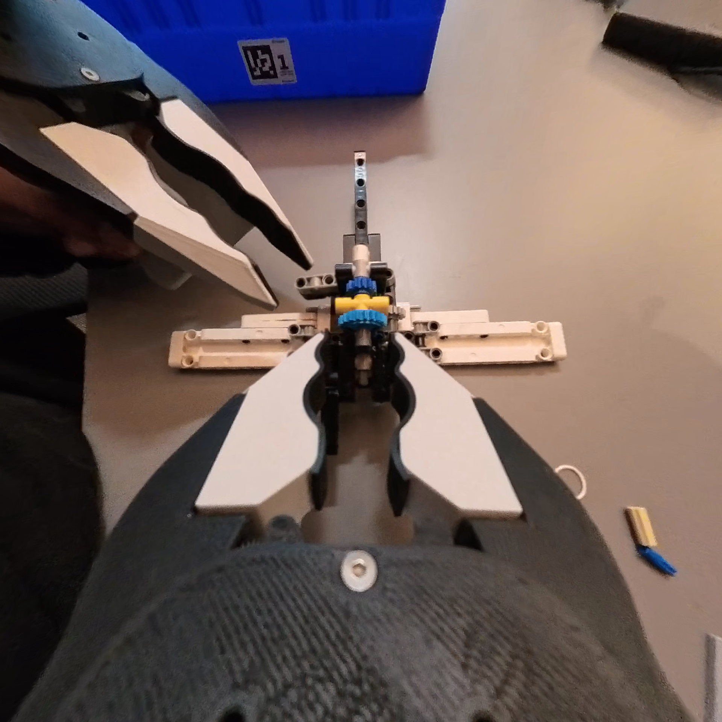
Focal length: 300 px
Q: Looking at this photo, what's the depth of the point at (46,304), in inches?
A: about 9.7 inches
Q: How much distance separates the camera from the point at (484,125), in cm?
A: about 25.8 centimetres
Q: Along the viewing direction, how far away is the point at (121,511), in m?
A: about 0.161 metres
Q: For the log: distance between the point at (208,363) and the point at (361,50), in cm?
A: about 27.1 centimetres
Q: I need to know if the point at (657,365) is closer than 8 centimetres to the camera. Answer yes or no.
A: no
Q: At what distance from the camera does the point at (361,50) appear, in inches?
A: about 9.5 inches
